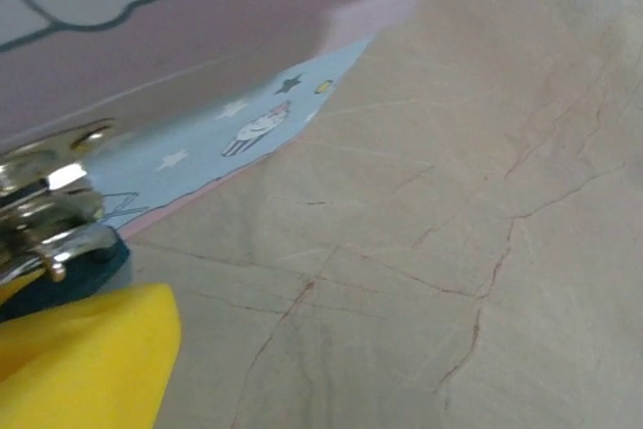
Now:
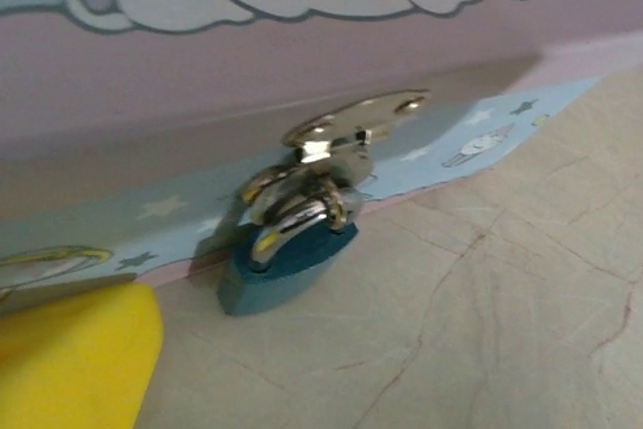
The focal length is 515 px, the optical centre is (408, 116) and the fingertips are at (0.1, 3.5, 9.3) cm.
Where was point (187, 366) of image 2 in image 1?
out of view
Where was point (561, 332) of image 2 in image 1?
[403, 374]
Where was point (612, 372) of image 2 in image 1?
[460, 403]
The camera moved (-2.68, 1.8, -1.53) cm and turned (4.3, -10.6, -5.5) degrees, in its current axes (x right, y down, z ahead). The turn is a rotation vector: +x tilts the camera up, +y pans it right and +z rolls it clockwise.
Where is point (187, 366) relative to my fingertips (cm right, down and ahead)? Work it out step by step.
Same point in image 1: out of view, so can't triangulate
Estimated depth ≈ 10.1 cm
Right of the camera = (x - centre x) · depth / focal length = (187 - 408) · 10.1 / 515 = -4.3 cm
Down from the camera = (y - centre y) · depth / focal length = (366 - 116) · 10.1 / 515 = 4.9 cm
Offset = (right, down, depth) - fingertips = (-4.3, 4.9, 10.1) - (0.1, 3.5, 9.3) = (-4.4, 1.4, 0.8) cm
Between the fingers? maybe
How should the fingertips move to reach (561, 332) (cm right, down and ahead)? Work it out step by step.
Same point in image 1: (403, 374)
Lens distortion: small
Corrected for the turn = (403, 374) rotated by (-4.3, 10.6, 5.5) degrees = (473, 431)
Disparity in y = 431 - 332 = 99 px
Pixels from centre = 431 - 116 = 315 px
Depth = (focal length · move down - pixels from centre · move ahead) / disparity = (515 · 1.8 - 315 · (-1.53)) / 99 = (927 - (-481.95)) / 99 = 1408.95 / 99 = 14.2 cm
Right of the camera = (x - centre x) · depth / focal length = (561 - 408) · 14.2 / 515 = 4.2 cm
Down from the camera = (y - centre y) · depth / focal length = (332 - 116) · 14.2 / 515 = 6.0 cm
Offset = (right, down, depth) - fingertips = (4.2, 6.0, 14.2) - (0.1, 3.5, 9.3) = (4.1, 2.5, 4.9) cm
Between the fingers? no
